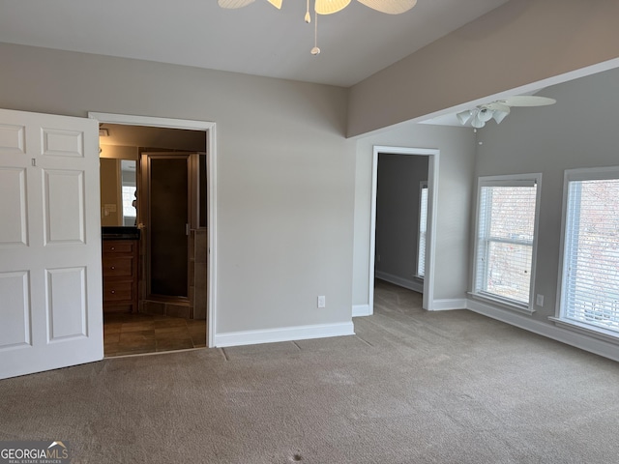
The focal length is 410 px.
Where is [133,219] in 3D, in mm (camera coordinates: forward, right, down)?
(5250, -2266, -156)

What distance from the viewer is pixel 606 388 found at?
3076mm

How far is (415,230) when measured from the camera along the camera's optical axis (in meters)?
6.59

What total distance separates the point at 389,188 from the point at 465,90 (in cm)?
473

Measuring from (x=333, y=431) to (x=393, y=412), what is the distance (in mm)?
472

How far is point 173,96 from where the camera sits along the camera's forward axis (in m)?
3.53

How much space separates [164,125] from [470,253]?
407 cm

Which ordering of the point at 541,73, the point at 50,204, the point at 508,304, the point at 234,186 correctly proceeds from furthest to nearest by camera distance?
the point at 508,304 > the point at 234,186 > the point at 50,204 > the point at 541,73

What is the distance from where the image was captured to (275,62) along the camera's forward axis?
3.40 metres

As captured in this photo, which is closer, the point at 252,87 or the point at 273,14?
the point at 273,14

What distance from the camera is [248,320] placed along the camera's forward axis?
3898 mm

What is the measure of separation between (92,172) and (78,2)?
4.18 ft

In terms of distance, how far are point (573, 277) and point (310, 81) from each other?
10.7 ft

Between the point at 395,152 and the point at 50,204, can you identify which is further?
the point at 395,152

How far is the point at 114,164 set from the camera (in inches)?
203

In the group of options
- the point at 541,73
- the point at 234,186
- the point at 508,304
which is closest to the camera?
the point at 541,73

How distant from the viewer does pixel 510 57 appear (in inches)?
90.4

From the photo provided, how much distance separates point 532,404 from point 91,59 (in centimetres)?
422

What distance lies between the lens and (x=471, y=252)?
5387 mm

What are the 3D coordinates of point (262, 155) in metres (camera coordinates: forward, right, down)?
(3.83, -0.44, -0.72)

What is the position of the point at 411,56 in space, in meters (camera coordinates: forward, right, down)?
(3.12, 0.78, -1.35)

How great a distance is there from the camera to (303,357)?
359 cm

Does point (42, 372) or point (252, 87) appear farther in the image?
point (252, 87)
